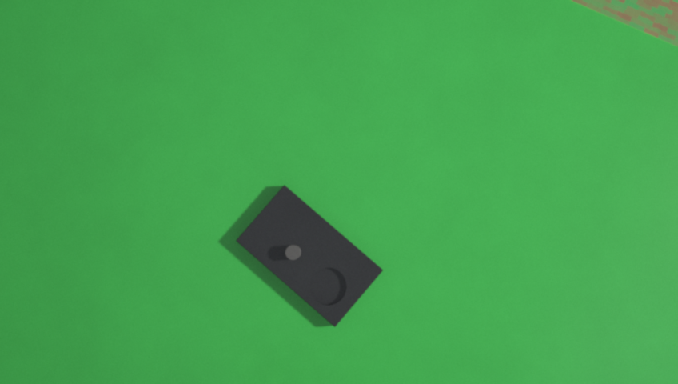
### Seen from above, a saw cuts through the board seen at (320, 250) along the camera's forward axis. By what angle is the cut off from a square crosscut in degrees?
41 deg.

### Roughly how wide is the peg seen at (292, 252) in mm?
12 millimetres.

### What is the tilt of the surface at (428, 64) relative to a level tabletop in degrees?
0 deg.

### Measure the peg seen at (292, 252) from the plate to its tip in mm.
8 millimetres.

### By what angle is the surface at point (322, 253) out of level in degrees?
0 deg.

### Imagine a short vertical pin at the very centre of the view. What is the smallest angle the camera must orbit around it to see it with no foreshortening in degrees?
86 deg.

